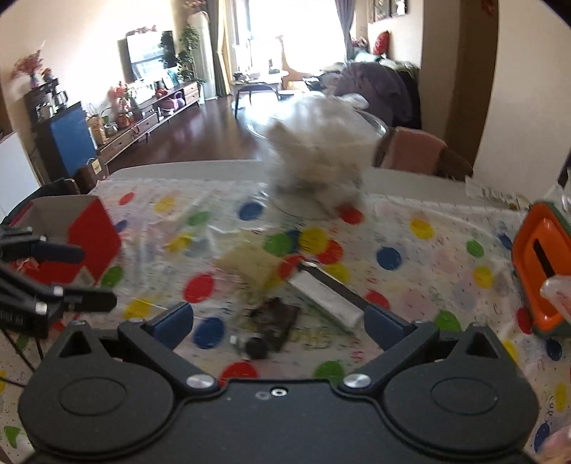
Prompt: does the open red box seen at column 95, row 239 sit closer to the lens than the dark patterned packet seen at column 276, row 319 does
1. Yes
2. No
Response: 2. No

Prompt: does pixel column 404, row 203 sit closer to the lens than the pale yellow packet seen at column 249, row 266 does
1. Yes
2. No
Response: 2. No

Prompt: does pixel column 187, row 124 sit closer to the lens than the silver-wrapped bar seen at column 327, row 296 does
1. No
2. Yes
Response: 1. No

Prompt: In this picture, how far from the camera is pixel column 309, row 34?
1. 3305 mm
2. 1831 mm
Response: 1. 3305 mm

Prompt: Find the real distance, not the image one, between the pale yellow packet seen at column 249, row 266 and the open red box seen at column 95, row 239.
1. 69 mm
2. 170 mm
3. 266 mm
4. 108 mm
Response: 3. 266 mm

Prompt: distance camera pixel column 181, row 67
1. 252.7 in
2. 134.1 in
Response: 2. 134.1 in

